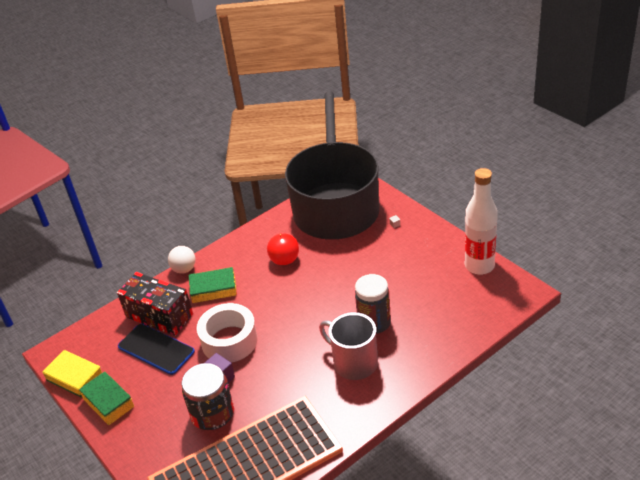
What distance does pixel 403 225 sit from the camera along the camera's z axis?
1820 mm

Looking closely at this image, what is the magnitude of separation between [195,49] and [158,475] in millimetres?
3261

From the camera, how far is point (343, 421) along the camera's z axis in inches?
57.27

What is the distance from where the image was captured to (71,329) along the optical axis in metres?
1.684

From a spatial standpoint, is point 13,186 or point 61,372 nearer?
point 61,372

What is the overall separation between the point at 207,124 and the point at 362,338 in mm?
2417

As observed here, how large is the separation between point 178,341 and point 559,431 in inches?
51.17

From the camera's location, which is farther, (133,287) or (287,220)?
(287,220)

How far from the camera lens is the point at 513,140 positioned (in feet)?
11.428

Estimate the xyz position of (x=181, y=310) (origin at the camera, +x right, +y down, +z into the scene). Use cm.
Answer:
(-26.9, 13.7, 163.9)

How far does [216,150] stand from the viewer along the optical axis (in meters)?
3.638

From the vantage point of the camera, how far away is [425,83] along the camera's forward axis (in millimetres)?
3874

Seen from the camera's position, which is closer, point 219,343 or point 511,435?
point 219,343

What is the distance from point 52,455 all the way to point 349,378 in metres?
1.384

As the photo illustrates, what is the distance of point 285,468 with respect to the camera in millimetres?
1376

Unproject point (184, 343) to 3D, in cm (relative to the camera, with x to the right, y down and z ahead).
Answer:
(-25.9, 19.8, 161.6)

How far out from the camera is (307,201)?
1.753 meters
